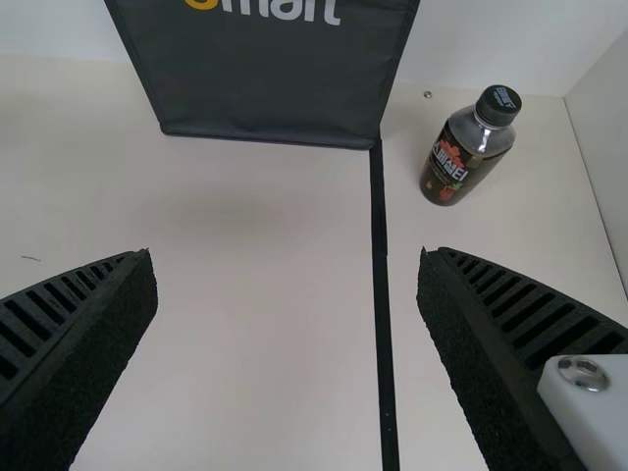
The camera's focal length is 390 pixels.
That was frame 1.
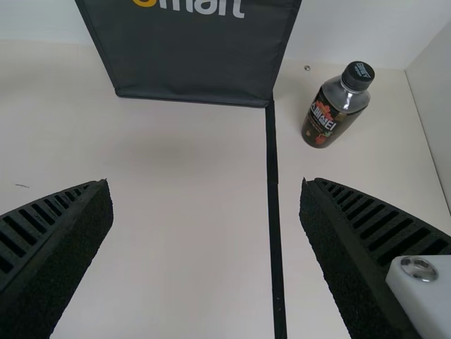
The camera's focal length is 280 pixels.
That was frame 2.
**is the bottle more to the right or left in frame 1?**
Right

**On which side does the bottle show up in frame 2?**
Right

